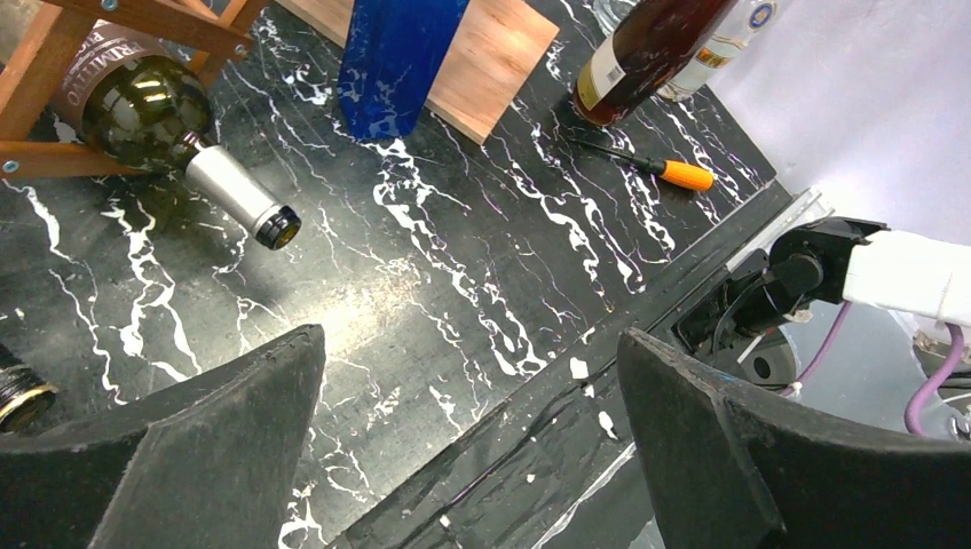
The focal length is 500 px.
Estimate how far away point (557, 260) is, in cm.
48.5
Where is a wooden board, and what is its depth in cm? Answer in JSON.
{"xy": [504, 37], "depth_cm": 55.7}
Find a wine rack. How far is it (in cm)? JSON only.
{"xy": [213, 39], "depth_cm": 31.4}
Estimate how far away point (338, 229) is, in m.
0.41
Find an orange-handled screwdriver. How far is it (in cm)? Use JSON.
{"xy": [683, 174], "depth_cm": 57.6}
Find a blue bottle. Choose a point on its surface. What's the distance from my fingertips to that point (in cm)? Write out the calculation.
Where the fingertips would meet: pixel (468, 338), depth ≈ 14.9 cm
Blue bottle: pixel (402, 31), depth ≈ 34.4 cm
Forward = object depth − fingertip depth = 34.4 − 14.9 = 19.5 cm
Right of the fingertips ≈ -4.9 cm
Down from the fingertips ≈ -19.1 cm
Total distance = √(forward² + right² + down²) = √(19.5² + (-4.9)² + (-19.1)²) = 27.7 cm
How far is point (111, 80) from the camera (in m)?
0.28
